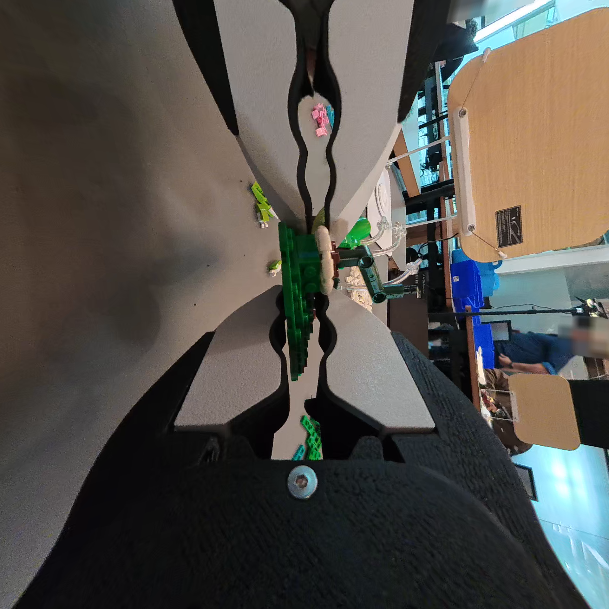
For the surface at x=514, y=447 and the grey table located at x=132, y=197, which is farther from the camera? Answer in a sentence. I think the surface at x=514, y=447.
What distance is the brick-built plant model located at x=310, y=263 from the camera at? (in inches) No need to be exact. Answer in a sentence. It's 4 in away.
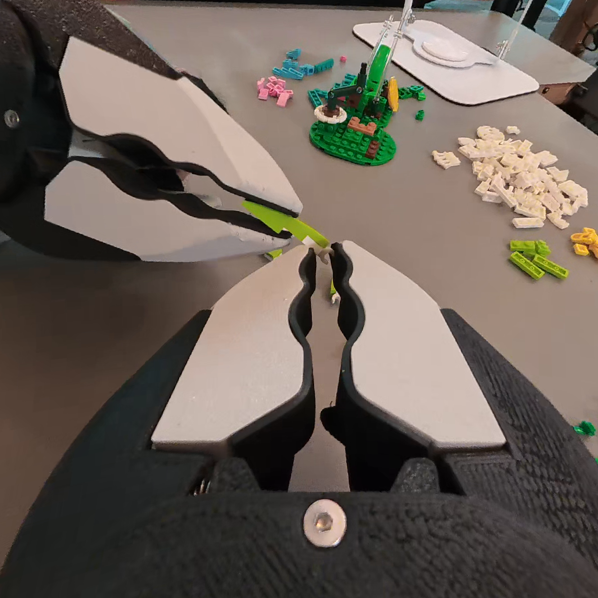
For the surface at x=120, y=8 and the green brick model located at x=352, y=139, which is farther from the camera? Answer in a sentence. I think the surface at x=120, y=8.
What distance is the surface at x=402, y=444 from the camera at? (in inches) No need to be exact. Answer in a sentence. It's 3 in away.
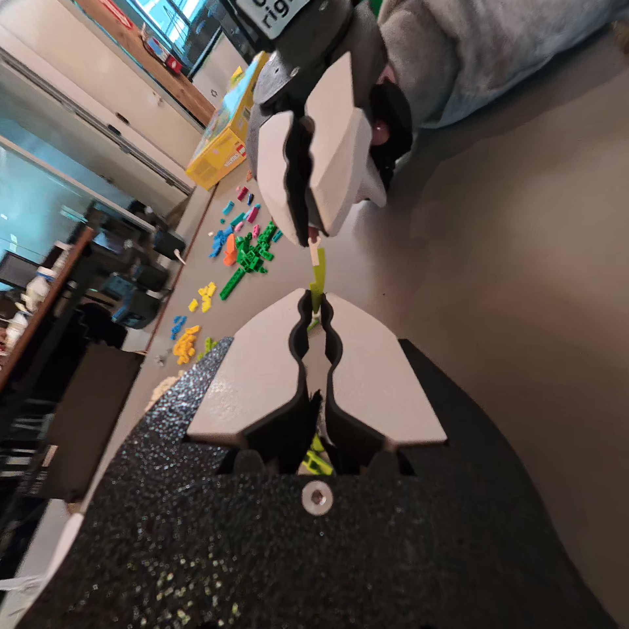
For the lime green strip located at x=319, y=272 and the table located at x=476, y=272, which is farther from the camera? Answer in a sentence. I think the table.
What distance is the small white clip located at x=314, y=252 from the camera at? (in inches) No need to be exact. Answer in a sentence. It's 5 in away.
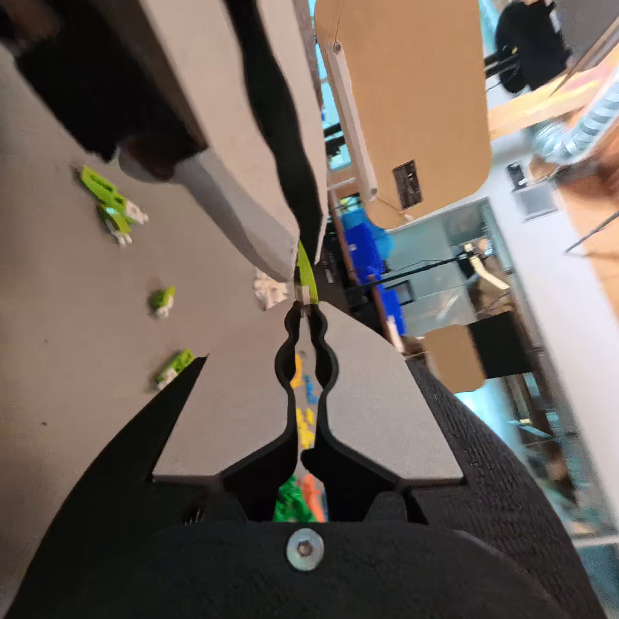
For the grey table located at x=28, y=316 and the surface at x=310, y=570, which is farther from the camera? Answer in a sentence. I think the grey table located at x=28, y=316.
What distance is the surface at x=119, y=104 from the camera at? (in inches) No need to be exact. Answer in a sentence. It's 3 in away.
